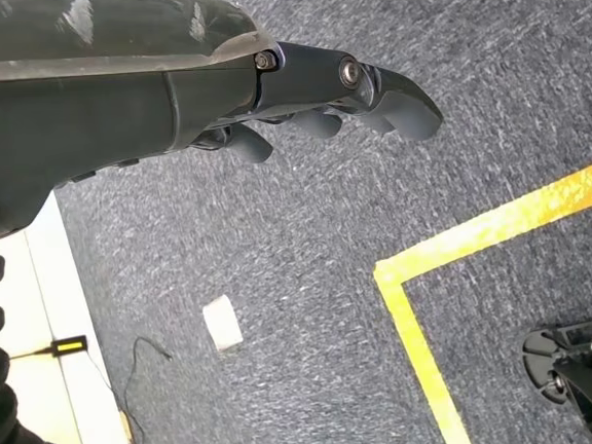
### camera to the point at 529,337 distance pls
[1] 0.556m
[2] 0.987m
1

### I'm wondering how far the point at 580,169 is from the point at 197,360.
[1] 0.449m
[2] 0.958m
2

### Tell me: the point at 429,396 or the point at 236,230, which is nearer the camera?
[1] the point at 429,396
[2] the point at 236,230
1

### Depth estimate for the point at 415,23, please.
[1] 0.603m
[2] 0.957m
1

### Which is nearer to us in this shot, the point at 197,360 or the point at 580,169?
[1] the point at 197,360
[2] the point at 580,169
2

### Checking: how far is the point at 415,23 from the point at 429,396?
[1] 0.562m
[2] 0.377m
1

